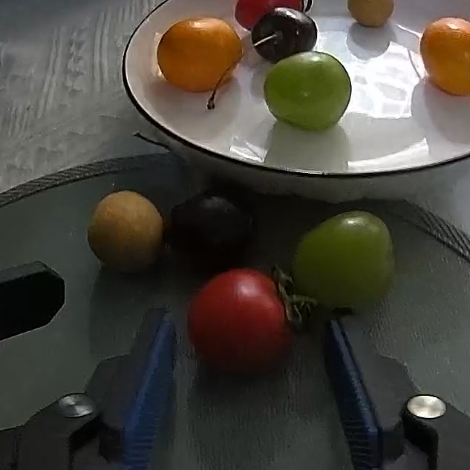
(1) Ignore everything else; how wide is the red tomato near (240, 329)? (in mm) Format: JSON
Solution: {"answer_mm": 26}
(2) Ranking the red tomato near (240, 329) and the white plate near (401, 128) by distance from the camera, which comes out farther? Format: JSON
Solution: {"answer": "white plate"}
